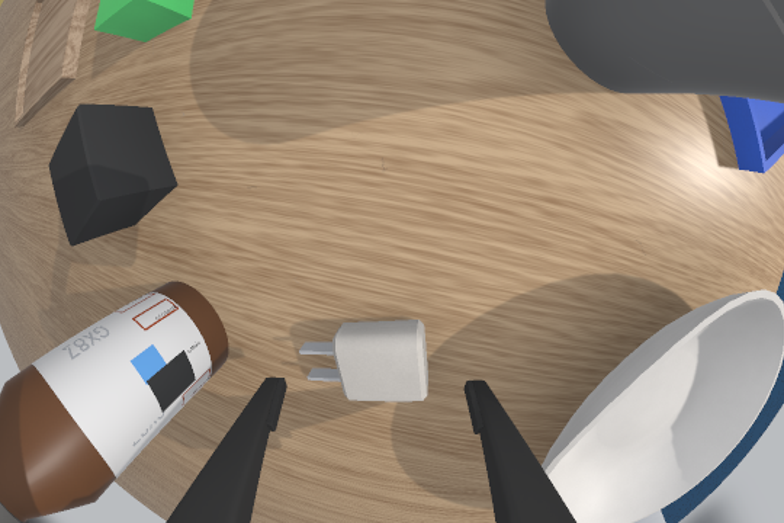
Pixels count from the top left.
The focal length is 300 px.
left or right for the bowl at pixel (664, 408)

Looks like right.

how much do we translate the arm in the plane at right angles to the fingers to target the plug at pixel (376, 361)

I'd say 0.000 metres right and 0.013 metres up.

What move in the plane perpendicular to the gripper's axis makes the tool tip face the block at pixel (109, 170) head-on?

Translate 0.095 metres left and 0.080 metres up.

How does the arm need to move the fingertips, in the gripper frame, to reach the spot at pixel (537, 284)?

Estimate: 0.056 metres right, 0.035 metres up and 0.013 metres forward.

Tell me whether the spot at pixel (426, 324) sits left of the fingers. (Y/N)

N

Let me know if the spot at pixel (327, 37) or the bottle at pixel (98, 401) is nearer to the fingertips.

Nearer: the bottle at pixel (98, 401)

